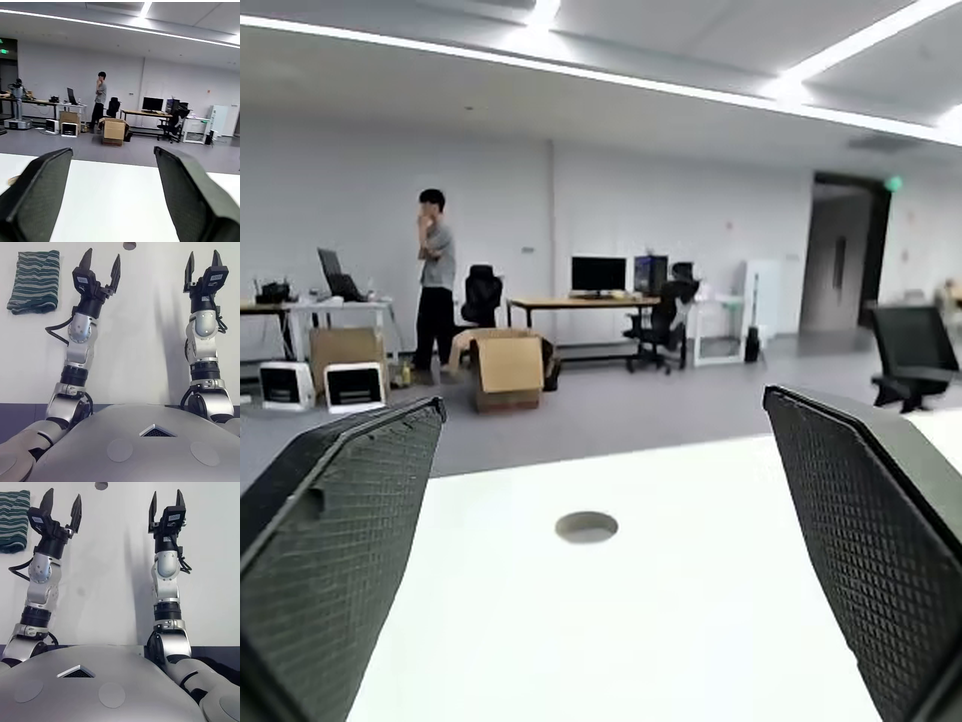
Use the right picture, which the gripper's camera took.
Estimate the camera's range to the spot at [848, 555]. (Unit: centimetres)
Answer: 6.9
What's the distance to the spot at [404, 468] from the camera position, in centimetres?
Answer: 8.1
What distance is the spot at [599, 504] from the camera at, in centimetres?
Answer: 42.3
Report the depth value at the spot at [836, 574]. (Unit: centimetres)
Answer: 7.2
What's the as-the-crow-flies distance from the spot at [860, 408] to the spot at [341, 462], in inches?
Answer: 3.1
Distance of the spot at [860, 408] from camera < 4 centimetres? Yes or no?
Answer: No.
